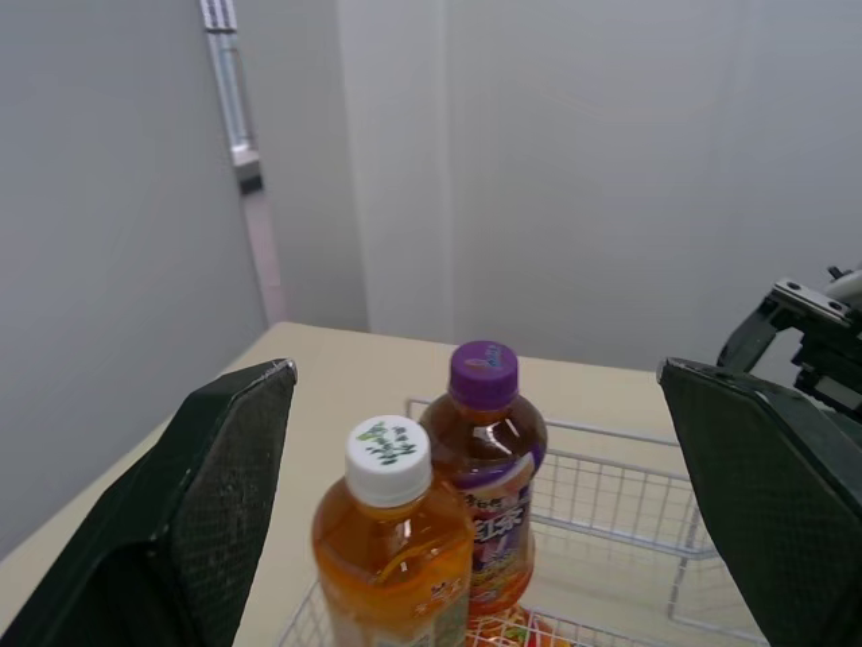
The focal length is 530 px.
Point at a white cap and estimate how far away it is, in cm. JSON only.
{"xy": [387, 475], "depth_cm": 17.1}
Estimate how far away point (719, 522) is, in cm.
8.1
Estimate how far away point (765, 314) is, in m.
0.245
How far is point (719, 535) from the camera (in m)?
0.082
